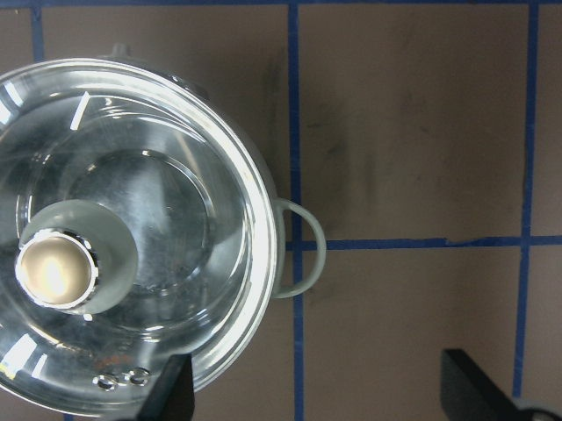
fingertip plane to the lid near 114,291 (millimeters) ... 92
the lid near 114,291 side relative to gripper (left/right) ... left
